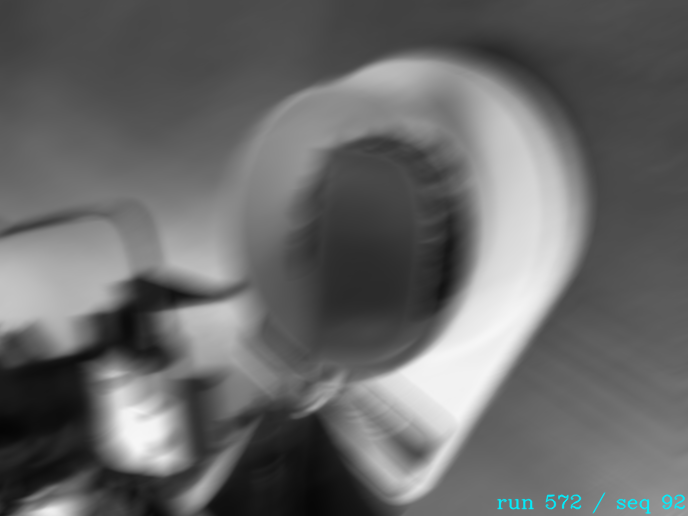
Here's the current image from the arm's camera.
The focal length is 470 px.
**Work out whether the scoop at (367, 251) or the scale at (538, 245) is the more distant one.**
The scale.

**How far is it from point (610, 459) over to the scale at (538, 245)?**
10.9 centimeters.

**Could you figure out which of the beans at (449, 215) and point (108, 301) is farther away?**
Point (108, 301).

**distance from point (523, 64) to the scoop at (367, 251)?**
16.5 centimeters.

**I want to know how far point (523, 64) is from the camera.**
22.4 centimeters.

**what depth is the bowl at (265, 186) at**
23.0 centimeters.

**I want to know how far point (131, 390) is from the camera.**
22.5 centimeters.

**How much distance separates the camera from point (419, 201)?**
11.4 centimeters.

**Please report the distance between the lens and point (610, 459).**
22.1 centimeters.

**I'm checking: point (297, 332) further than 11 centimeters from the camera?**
Yes.

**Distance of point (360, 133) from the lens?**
22.5 centimeters.

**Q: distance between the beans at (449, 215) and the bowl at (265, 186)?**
8.9 centimeters.

